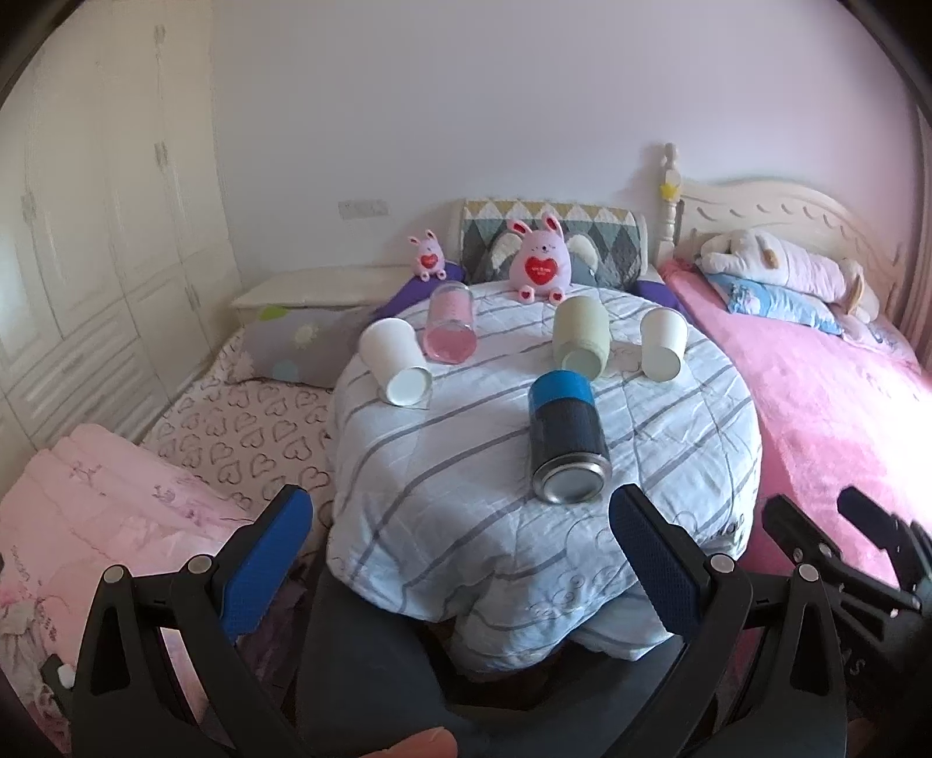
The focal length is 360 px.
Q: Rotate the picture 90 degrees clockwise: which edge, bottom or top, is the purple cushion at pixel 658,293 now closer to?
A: Bottom.
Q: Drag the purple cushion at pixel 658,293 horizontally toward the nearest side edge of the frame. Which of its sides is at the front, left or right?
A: Right.
